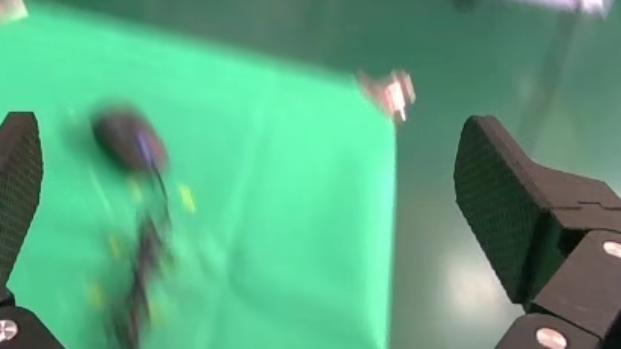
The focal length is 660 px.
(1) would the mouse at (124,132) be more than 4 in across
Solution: Nope.
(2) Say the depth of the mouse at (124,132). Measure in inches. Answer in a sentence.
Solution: Looking through the camera, the mouse at (124,132) is about 28.7 in away.
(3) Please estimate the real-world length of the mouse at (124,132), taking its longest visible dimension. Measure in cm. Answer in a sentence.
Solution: The physical length of the mouse at (124,132) comes to roughly 9.9 cm.
